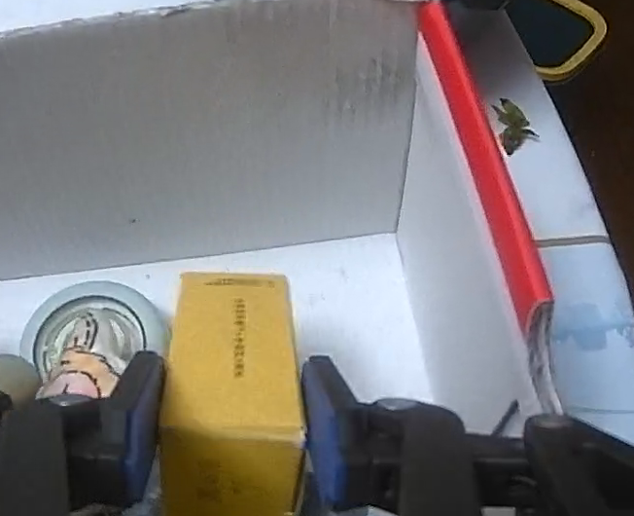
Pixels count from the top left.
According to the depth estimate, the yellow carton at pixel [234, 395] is five inches from the camera.
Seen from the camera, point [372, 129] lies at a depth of nine inches.
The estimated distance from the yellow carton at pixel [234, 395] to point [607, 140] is fifty-three inches.
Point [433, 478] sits three inches from the camera.
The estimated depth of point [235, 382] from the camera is six inches.
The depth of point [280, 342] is six inches.
